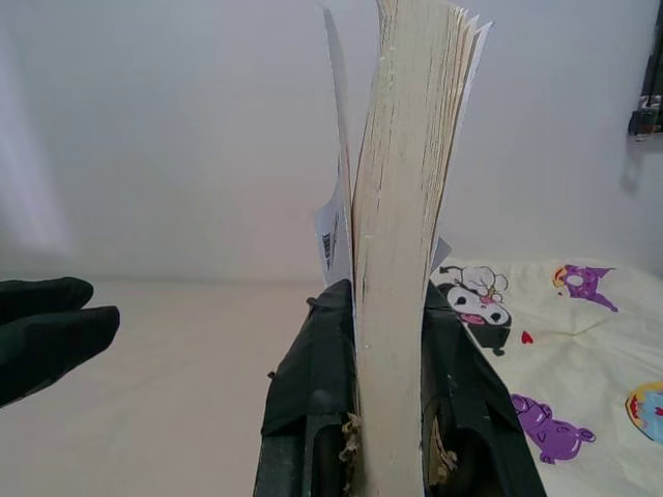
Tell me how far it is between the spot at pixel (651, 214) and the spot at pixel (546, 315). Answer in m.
0.323
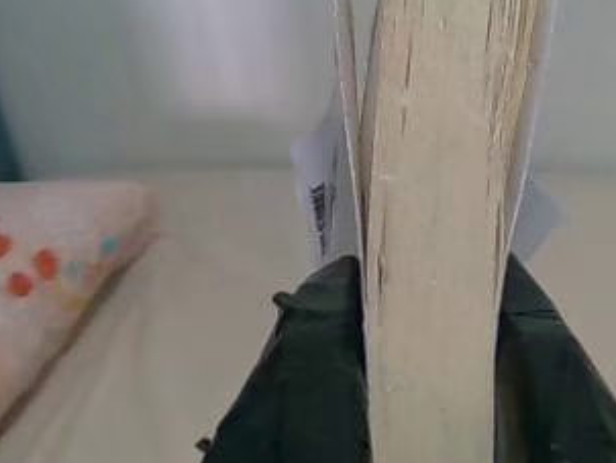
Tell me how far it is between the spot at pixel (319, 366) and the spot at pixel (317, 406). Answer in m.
0.007
